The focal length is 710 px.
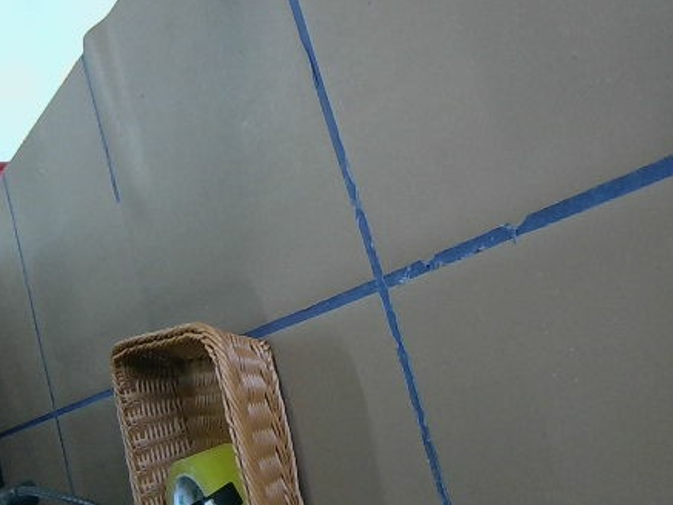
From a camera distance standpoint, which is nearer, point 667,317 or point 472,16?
point 667,317

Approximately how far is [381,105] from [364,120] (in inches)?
0.83

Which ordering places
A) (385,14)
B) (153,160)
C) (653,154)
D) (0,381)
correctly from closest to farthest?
(653,154) → (385,14) → (153,160) → (0,381)

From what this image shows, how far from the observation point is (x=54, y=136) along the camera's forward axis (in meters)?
0.993

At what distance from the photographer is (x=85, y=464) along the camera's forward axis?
3.466 ft

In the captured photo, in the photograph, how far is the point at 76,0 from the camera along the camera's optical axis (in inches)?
43.80

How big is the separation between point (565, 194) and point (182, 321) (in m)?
0.487

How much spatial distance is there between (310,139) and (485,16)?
18.8cm

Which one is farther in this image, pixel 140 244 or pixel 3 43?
pixel 3 43

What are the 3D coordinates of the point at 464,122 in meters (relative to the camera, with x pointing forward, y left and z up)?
(0.442, -0.080, 0.082)

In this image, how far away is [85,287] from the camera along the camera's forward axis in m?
0.971

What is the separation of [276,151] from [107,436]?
0.566 meters

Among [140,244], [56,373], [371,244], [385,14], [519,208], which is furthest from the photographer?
[56,373]

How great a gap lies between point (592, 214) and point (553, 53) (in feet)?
0.303

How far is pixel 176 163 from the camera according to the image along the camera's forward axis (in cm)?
73.7

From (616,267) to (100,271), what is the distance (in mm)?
708

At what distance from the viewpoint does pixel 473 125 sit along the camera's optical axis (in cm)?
43.7

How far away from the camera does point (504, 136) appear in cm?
42.1

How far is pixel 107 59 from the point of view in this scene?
83.2 cm

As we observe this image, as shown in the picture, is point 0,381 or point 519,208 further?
point 0,381

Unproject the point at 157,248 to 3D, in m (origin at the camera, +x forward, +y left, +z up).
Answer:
(0.792, 0.196, 0.005)

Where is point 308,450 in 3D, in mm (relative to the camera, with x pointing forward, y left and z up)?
(618, 23, -170)

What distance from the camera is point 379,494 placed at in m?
0.552
